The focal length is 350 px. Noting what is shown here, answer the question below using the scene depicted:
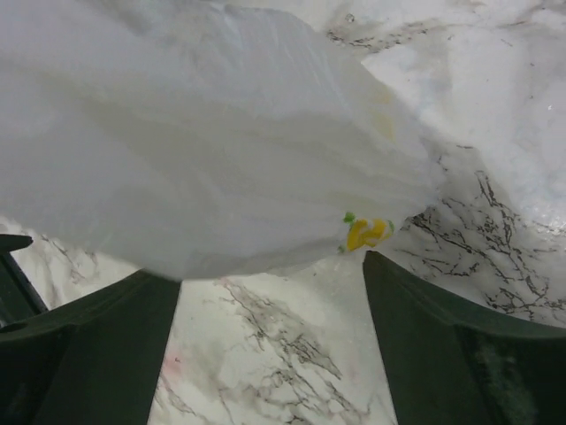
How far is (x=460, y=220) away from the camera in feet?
0.641

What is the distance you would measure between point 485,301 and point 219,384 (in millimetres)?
211

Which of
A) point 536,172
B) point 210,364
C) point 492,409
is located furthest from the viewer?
point 210,364

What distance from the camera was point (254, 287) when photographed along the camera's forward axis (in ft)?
0.874

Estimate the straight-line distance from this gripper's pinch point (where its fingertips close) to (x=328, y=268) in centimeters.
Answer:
9.5

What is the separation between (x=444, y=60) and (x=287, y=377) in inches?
9.15

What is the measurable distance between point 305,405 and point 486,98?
228mm

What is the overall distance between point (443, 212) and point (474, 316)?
132 mm

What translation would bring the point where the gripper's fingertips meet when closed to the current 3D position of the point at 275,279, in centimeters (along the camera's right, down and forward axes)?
(-0.1, 2.8, 10.7)

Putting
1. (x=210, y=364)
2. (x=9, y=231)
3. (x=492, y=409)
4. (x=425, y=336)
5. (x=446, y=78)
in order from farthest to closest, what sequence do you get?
1. (x=9, y=231)
2. (x=210, y=364)
3. (x=446, y=78)
4. (x=425, y=336)
5. (x=492, y=409)

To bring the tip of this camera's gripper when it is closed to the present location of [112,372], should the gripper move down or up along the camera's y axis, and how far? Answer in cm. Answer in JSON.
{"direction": "down", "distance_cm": 2.2}

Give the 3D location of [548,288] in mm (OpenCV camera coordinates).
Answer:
(134, 38, 175)

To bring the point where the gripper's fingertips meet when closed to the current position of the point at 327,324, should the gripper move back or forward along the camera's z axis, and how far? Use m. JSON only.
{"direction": "forward", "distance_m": 0.087}

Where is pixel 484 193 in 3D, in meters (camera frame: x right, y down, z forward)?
(0.109, -0.011, 0.189)

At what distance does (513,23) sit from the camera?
18.2 cm

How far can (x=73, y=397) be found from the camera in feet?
0.245

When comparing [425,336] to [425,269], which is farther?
[425,269]

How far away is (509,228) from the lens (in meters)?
0.183

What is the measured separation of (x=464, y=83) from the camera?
194 millimetres

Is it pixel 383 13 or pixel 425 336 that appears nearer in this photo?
pixel 425 336

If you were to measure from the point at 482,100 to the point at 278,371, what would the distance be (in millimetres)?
222

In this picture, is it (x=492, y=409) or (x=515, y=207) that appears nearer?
(x=492, y=409)

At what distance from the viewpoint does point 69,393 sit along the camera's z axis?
0.073m

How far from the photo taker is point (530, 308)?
0.179 meters

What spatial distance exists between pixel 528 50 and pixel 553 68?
15 millimetres

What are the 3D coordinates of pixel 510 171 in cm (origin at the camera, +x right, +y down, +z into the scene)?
(12.0, -2.3, 18.3)

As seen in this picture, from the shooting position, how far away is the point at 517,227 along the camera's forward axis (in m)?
0.182
